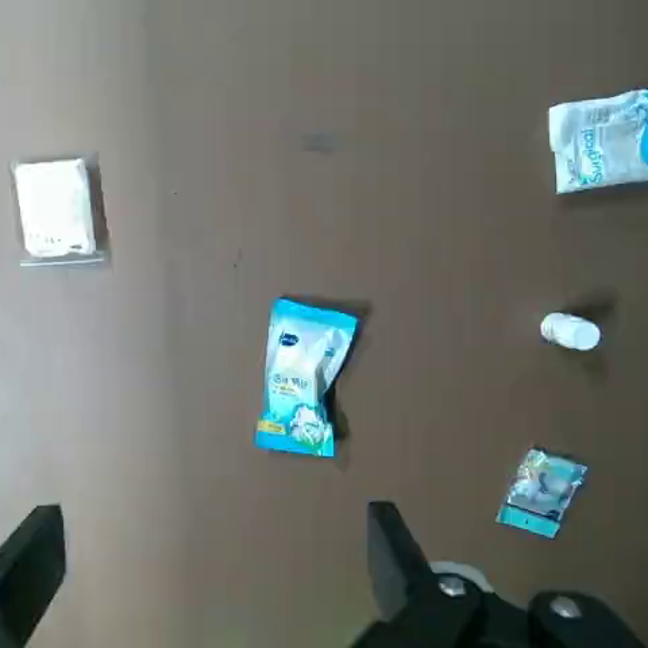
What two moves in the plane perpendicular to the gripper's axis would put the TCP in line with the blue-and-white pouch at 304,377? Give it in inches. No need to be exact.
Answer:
Right by 3 inches and down by 2 inches.
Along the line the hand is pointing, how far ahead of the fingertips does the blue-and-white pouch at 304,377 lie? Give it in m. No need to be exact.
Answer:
0.43 meters.
